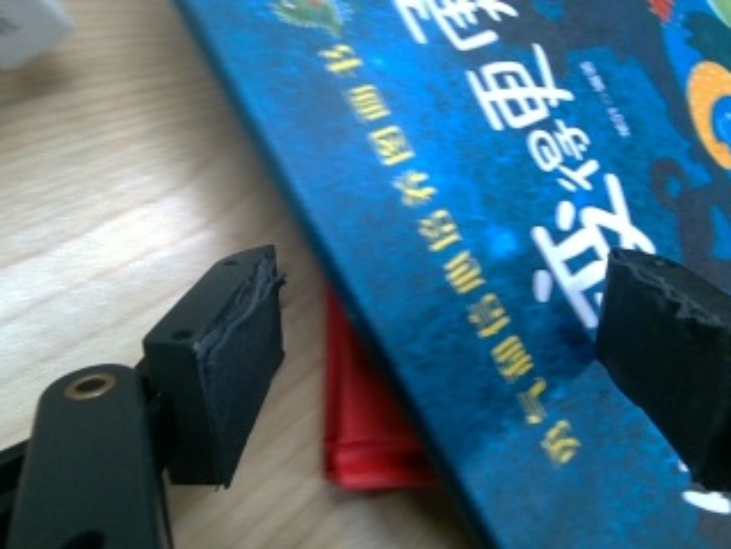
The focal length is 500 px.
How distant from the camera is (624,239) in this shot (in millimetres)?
105

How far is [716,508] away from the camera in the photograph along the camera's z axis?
9.5cm

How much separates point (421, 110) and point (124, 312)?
0.068m

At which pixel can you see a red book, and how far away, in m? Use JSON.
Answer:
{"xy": [364, 422], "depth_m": 0.099}

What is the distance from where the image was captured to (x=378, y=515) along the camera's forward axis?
0.346 ft

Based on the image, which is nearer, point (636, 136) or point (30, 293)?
point (30, 293)

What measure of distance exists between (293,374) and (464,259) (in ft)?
0.148

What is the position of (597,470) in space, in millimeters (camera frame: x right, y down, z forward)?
(42, 35, 86)

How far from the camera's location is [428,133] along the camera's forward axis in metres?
0.090

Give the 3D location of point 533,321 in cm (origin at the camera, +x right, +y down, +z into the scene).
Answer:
(3.1, 0.9, 8.9)

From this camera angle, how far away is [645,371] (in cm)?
7.8

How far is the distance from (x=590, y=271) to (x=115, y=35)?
0.372ft

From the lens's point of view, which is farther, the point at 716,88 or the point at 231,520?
the point at 716,88

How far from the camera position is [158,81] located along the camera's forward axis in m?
0.112

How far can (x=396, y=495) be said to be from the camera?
4.26 inches

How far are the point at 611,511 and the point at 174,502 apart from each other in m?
0.078

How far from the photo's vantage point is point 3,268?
3.60 inches
